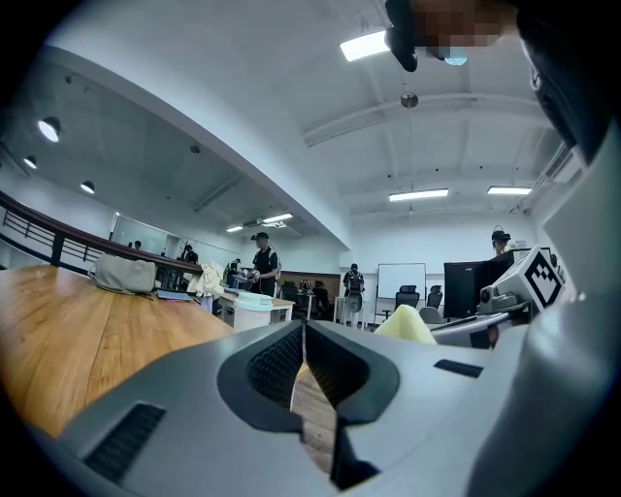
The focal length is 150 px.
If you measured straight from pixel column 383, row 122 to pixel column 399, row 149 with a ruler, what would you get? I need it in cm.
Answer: around 73.1 centimetres
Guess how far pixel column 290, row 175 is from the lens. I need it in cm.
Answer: around 200.9 centimetres
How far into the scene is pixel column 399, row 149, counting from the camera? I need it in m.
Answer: around 2.206 metres
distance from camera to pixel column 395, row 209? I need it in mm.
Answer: around 3720 millimetres
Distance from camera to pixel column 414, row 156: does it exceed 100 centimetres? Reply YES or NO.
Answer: YES
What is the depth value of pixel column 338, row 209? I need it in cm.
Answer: around 352.6 centimetres
